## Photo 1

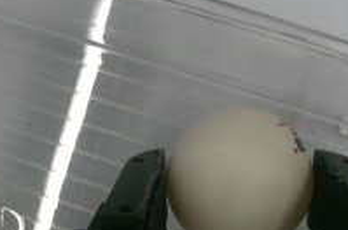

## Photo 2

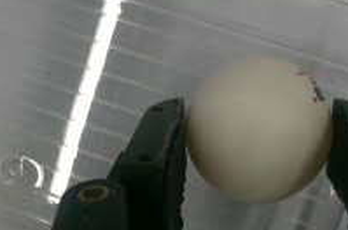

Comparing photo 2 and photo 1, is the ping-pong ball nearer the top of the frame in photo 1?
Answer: No
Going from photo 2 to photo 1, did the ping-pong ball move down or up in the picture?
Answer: Down
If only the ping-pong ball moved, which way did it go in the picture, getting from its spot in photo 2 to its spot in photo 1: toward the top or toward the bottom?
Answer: Toward the bottom
